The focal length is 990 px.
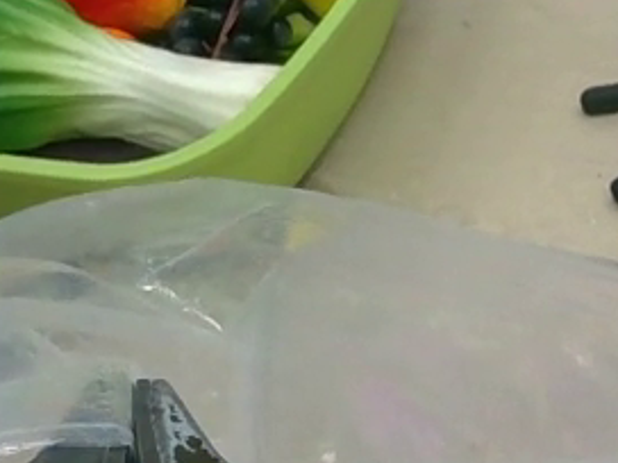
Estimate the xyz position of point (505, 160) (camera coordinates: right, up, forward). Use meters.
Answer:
(0.084, 0.032, 0.451)

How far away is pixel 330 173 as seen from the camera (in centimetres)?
46.9

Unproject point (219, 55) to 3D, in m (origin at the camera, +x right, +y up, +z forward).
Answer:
(-0.045, 0.086, 0.480)

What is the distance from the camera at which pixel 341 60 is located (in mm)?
440

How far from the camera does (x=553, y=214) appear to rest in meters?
0.423

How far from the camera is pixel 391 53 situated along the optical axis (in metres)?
0.526

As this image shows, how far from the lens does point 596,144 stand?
0.447 meters

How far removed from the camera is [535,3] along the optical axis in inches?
20.85

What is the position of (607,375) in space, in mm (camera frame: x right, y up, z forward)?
(92, -45, 335)

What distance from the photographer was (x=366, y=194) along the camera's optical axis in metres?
0.453

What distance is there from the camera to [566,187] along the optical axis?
1.421 ft

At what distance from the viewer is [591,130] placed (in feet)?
1.489
